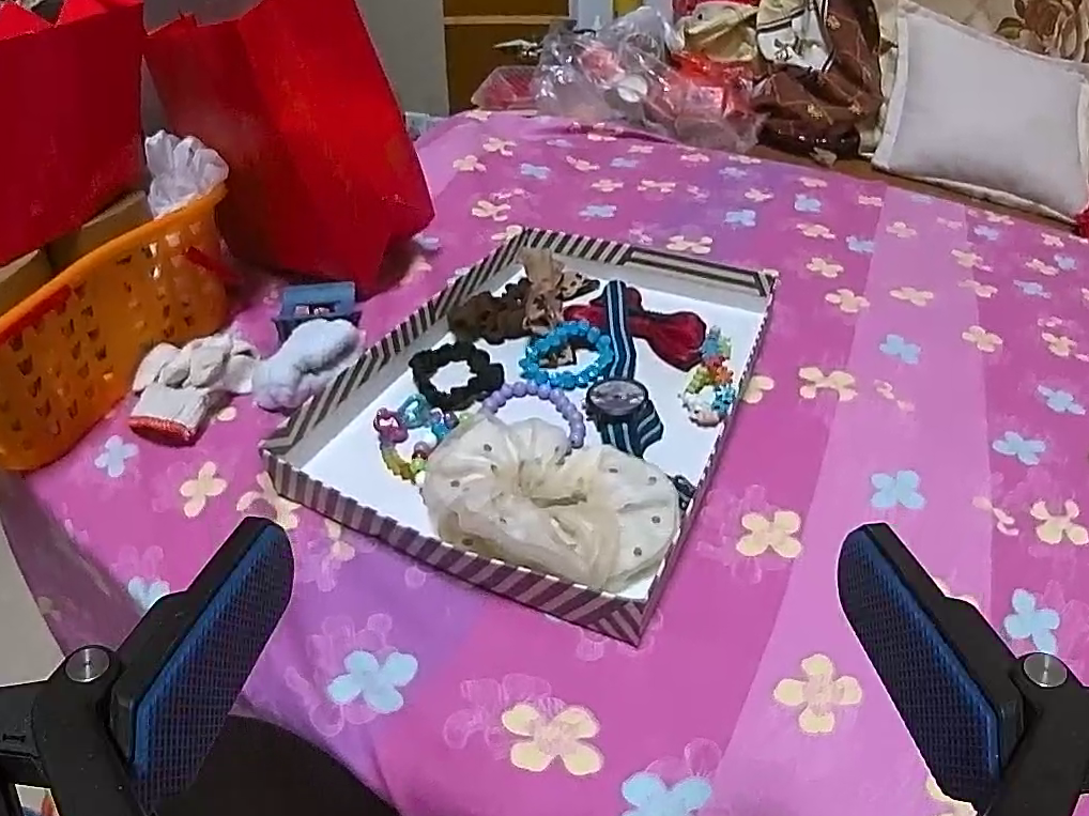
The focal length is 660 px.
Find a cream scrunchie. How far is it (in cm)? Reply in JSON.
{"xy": [594, 518], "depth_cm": 30.6}
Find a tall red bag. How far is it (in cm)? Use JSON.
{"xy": [273, 73], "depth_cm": 39.2}
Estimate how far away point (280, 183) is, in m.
0.461
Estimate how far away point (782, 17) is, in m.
1.042
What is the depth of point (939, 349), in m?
0.474
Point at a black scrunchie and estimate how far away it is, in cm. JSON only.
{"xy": [487, 378], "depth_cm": 42.8}
